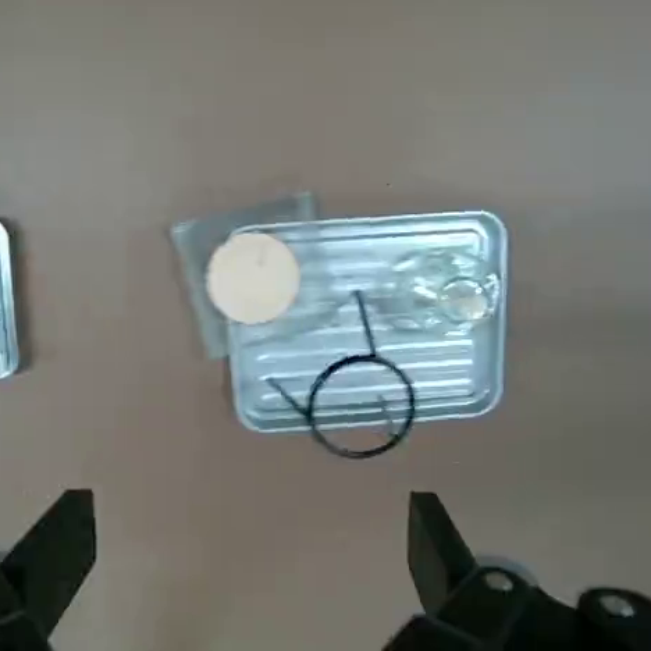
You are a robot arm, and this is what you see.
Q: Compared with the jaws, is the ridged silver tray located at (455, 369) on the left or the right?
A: Right.
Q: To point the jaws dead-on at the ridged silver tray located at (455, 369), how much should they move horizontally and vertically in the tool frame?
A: Right: 169 mm; down: 39 mm.
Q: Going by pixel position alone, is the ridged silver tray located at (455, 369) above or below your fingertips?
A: Above.
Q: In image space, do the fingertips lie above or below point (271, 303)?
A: Below.
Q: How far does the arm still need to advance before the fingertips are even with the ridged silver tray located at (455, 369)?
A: 370 mm.
